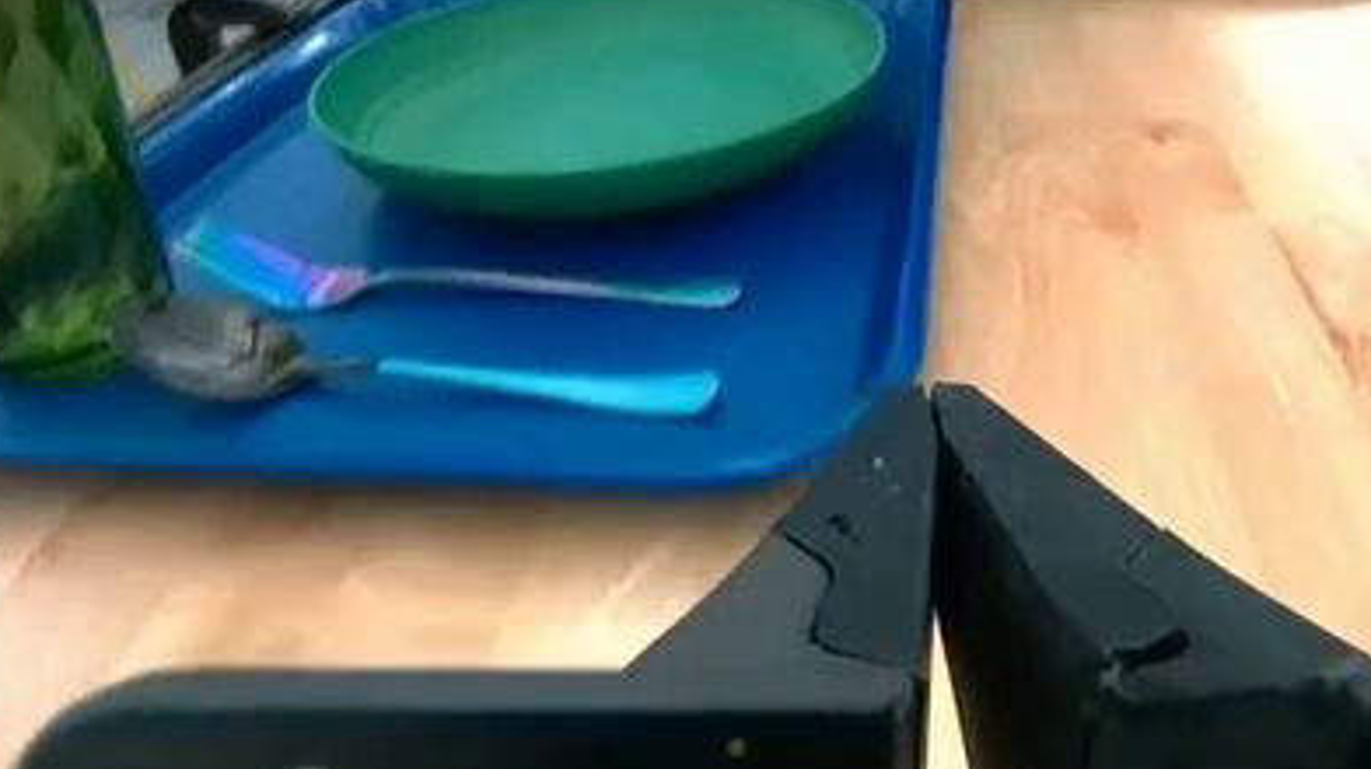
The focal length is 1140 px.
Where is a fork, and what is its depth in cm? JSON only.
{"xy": [299, 284], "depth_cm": 42.5}
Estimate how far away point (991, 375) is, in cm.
35.6
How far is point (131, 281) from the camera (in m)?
0.39
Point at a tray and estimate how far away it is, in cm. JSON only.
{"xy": [820, 235], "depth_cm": 44.4}
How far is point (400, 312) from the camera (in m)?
0.41
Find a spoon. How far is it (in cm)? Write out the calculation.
Location: (204, 347)
Edge pixels: (115, 335), (662, 415)
Apparent size = sqrt((662 - 115)**2 + (415 - 335)**2) = 553 px
Physical size ~ 18.5 cm
Distance from the camera = focal length * physical size / apparent size = 1140 * 18.5 / 553 = 38.1 cm
